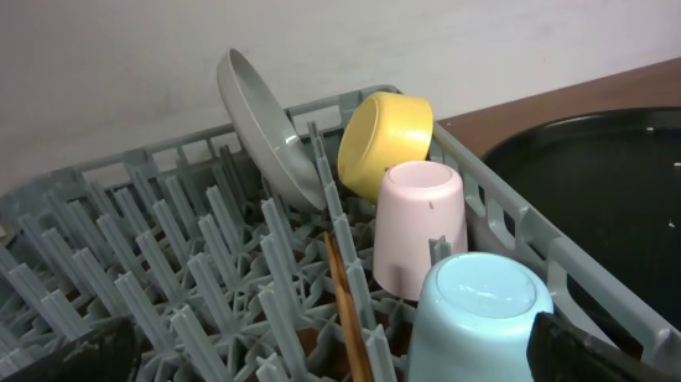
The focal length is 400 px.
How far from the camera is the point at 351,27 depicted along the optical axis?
0.558m

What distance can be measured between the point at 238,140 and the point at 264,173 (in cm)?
20.4

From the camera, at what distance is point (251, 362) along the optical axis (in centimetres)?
28.2

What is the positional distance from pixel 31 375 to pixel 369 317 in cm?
24.8

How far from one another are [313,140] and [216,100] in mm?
169

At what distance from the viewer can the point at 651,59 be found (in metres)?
0.644

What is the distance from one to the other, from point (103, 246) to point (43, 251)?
59mm

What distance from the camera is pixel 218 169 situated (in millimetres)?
437

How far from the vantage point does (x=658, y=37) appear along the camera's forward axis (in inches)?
24.73

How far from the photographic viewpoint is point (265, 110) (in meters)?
0.464

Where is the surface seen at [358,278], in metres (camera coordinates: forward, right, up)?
(0.309, 0.014, -0.068)

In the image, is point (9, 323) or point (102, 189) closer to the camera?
point (9, 323)

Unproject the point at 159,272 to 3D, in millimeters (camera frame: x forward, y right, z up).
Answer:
(341, -155, -70)

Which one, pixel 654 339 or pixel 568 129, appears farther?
pixel 568 129

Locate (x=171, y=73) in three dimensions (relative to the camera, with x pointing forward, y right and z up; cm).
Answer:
(55.2, -23.3, 16.2)

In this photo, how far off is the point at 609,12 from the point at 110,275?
750mm

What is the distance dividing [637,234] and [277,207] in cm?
30.5

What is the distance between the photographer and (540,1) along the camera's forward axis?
57.8 cm

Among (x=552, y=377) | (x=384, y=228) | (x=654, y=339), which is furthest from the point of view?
(x=384, y=228)

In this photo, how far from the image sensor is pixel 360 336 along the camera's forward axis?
0.274 m

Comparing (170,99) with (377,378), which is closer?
(377,378)

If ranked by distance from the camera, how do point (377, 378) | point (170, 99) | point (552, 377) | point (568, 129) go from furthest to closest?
point (170, 99) > point (568, 129) > point (377, 378) > point (552, 377)

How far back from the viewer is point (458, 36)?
0.584 metres
